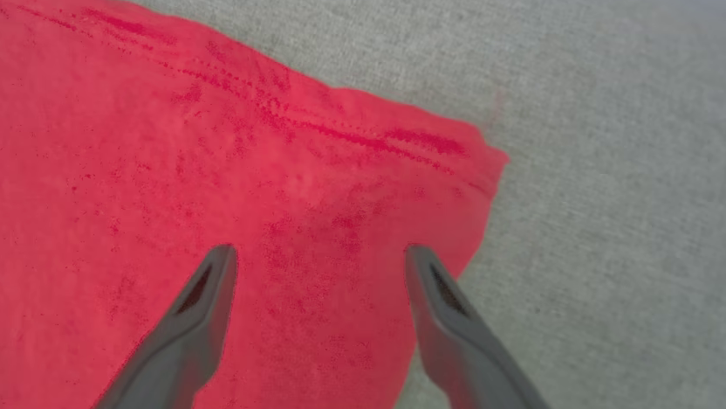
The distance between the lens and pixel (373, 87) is 16 cm.
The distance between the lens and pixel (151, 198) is 14 cm.
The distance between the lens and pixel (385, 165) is 15 cm.
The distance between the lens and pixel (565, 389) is 15 cm.
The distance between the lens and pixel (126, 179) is 14 cm.
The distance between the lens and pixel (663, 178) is 17 cm.
